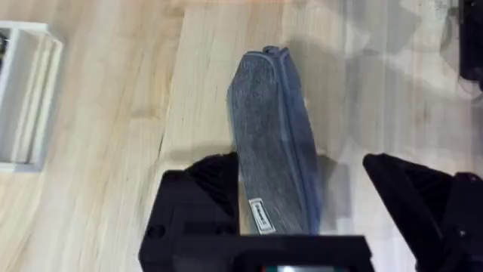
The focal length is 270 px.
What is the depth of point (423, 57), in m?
0.370
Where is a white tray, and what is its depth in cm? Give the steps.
Pixel: (26, 99)
Edges: (31, 23), (31, 169)
Size in pixels = 169 - 23 = 146 px
Real size: about 18.1 cm
Depth = focal length * real size / size in pixels = 270 * 18.1 / 146 = 33.5 cm
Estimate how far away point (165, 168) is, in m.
0.346
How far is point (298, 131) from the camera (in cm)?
26.8
